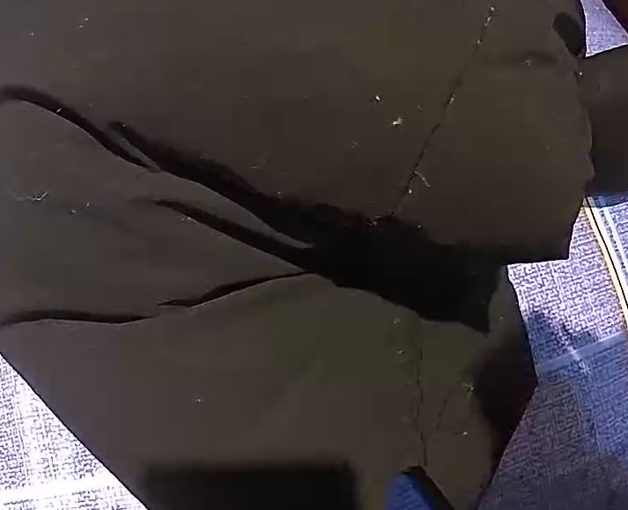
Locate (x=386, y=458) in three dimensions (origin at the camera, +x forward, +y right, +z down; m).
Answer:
(0.256, 0.040, 0.099)

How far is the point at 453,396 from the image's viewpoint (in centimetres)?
27.5

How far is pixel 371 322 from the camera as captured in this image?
276 millimetres

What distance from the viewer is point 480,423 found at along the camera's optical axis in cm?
27.3

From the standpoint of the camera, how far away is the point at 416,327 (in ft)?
0.922

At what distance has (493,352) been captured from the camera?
0.285 meters

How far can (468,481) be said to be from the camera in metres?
0.263

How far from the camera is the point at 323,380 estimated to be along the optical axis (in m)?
0.262

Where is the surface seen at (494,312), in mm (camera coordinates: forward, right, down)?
(291, 103, 29)

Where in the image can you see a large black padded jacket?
(245, 151)

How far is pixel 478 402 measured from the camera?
276 millimetres
